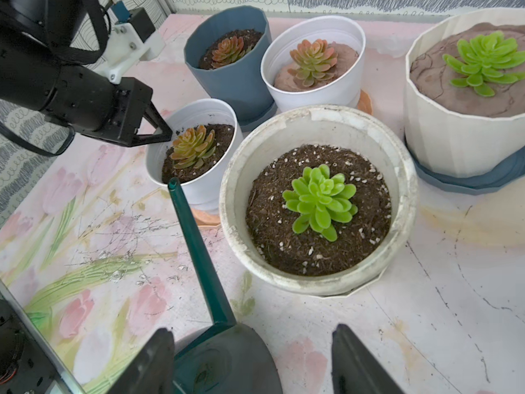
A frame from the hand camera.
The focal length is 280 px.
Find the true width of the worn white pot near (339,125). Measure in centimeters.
I'd estimate 16.3 cm.
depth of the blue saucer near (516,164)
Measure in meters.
Maybe 0.308 m.
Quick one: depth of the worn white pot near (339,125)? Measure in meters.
The depth is 0.272 m.
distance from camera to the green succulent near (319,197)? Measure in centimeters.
Maybe 23.9 cm.
